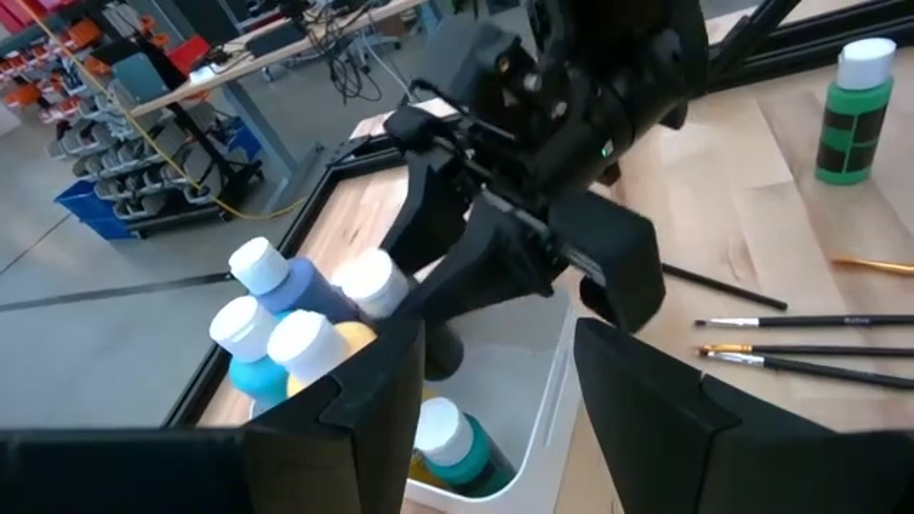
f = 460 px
Which ways, and how much each, should the gripper shift so its fingertips land on the standing bottle at (x=854, y=96)?
I'd say 9.9 inches right, 2.1 inches up and 9.0 inches forward.
